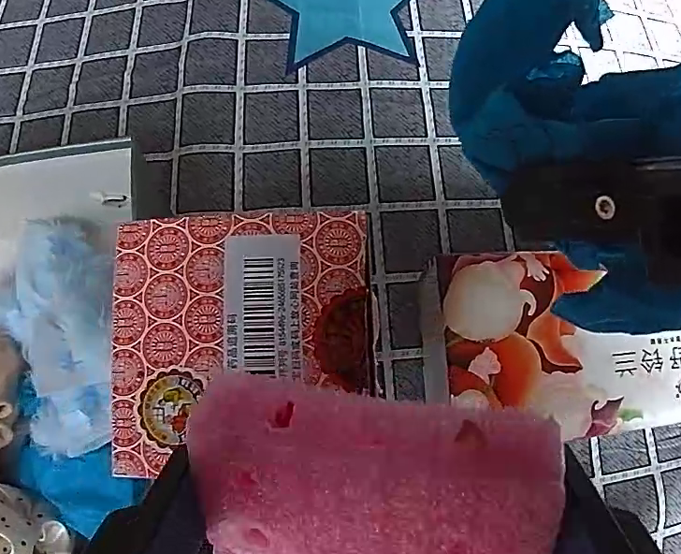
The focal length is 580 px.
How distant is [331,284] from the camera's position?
165mm

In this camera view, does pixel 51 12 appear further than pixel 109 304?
Yes

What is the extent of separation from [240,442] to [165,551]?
25 mm

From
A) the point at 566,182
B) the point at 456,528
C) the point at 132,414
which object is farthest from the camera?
the point at 132,414

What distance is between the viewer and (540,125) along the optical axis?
0.127 meters

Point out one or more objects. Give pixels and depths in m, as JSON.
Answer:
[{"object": "worktop", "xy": [218, 63], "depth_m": 0.348}, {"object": "pink sponge", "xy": [380, 486], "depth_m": 0.092}]

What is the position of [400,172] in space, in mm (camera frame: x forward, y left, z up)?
(339, -36, 63)

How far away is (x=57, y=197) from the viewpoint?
0.876 ft

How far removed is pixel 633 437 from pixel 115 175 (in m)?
0.320

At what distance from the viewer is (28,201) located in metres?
0.267

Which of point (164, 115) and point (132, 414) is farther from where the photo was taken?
point (164, 115)

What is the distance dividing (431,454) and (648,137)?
97 millimetres

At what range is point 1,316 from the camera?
261 millimetres

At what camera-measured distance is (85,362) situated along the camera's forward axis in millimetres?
224

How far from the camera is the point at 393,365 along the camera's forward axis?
31.0cm

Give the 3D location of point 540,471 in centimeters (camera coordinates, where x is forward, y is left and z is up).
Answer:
(8.7, -3.3, -3.2)

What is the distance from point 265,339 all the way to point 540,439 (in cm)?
8.8

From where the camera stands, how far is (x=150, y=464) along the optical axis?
0.149m
